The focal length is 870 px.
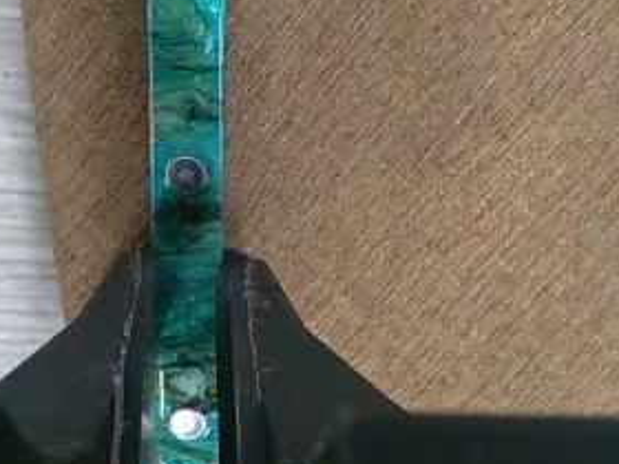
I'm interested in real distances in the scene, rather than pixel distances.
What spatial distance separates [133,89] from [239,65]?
0.019 m

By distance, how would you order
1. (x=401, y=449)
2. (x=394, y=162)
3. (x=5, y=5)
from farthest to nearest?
(x=394, y=162) > (x=5, y=5) > (x=401, y=449)

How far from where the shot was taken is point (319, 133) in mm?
160

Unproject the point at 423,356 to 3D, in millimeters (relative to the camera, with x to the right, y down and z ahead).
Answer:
(23, 25, 182)

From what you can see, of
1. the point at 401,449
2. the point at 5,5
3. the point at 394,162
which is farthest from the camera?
the point at 394,162

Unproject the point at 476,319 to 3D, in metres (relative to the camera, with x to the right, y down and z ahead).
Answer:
(0.033, 0.017, 0.181)

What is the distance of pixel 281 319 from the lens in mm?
112

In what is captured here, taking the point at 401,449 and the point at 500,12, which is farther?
the point at 500,12

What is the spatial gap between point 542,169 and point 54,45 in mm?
94

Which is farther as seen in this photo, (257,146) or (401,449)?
(257,146)

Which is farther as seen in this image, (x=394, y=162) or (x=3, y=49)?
(x=394, y=162)

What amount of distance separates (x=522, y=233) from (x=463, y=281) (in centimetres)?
1.5

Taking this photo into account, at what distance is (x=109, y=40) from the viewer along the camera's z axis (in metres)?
0.144

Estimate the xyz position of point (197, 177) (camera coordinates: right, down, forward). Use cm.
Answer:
(-1.8, -0.9, 13.4)

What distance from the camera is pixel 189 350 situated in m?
0.146

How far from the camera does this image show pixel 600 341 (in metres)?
0.189

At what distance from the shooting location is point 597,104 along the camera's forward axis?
168 millimetres

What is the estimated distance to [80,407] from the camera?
0.080 metres

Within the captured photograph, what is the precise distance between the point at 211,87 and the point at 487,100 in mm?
59

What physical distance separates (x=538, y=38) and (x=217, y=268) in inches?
2.87

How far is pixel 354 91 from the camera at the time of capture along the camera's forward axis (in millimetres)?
159

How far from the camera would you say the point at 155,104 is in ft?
0.423

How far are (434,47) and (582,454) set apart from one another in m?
0.131
